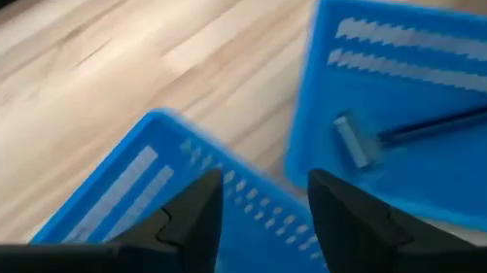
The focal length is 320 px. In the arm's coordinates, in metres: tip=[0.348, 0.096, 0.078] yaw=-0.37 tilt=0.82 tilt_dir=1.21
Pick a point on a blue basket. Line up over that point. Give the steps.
Blue basket: at (409, 63)
Going straight down, the gripper lands at: (259, 218)
Gap right in the picture ≈ 0.099 m
Gap up in the picture ≈ 0.098 m
Picture right, in the arm's axes = (cos(yaw), sin(yaw)) = (cos(-0.37), sin(-0.37)) = (0.932, -0.362)
Picture up, in the arm's axes = (-sin(yaw), cos(yaw)) = (0.362, 0.932)
Move = gap right × picture right + gap up × picture up = 0.099 × (0.932, -0.362) + 0.098 × (0.362, 0.932) = (0.128, 0.055) m
Target = tip + move = (0.348, 0.096) + (0.128, 0.055) = (0.476, 0.151) m
Distance to move = √(0.128² + 0.055²) = 0.139 m
Lined up before the move (within 0.02 m)? 0.139 ≥ 0.02, so no
